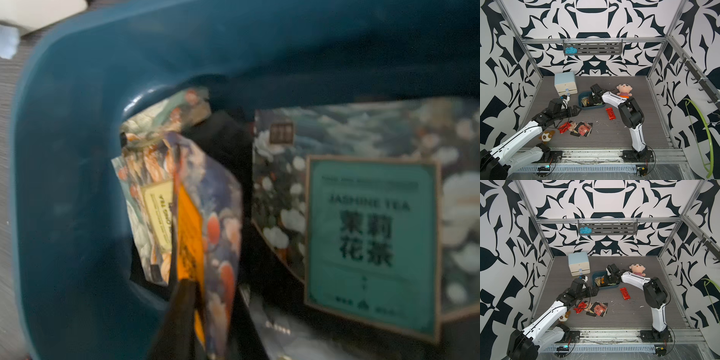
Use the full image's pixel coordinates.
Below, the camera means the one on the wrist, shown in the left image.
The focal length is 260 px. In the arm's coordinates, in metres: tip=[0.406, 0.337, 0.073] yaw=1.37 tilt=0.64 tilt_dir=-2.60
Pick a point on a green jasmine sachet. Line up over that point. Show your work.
Green jasmine sachet: pixel (370, 242)
Spot straight below the gripper: (229, 273)
Gap right in the picture ≈ 0.051 m
Gap up in the picture ≈ 0.022 m
Picture right, in the arm's axes = (cos(yaw), sin(yaw)) = (cos(1.37), sin(1.37)) = (0.199, 0.980)
Picture up, in the arm's axes = (-sin(yaw), cos(yaw)) = (-0.980, 0.199)
Move = gap right × picture right + gap up × picture up = 0.051 × (0.199, 0.980) + 0.022 × (-0.980, 0.199) = (-0.011, 0.054) m
Goal = tip + move = (0.406, 0.337) + (-0.011, 0.054) = (0.395, 0.391) m
Length of the move = √((-0.011)² + 0.054²) = 0.055 m
Already lined up (within 0.02 m)? 0.055 ≥ 0.02, so no
